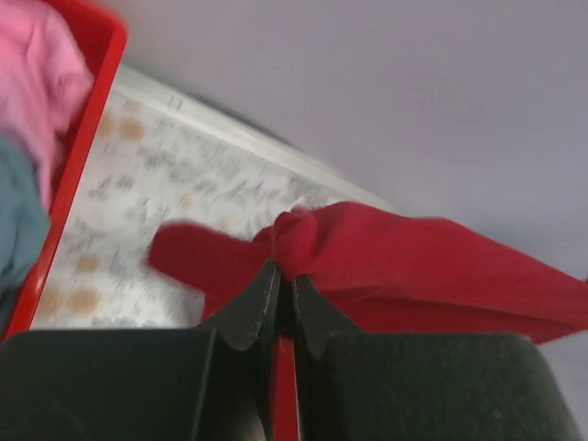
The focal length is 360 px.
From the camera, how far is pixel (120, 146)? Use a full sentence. Along the camera's viewing axis, pixel (120, 146) is 41.8 cm out.
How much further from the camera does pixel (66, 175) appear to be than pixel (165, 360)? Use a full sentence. The front-to-back separation from pixel (165, 360) back to pixel (66, 175) is 28.2 cm.
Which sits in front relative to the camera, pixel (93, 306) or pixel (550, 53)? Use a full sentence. Between pixel (93, 306) and pixel (550, 53), the one that comes first in depth is pixel (550, 53).
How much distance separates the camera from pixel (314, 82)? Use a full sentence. From the look of it, pixel (314, 82) is 42.1 cm from the camera.
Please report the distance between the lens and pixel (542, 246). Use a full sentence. Pixel (542, 246) is at a depth of 76.3 cm.
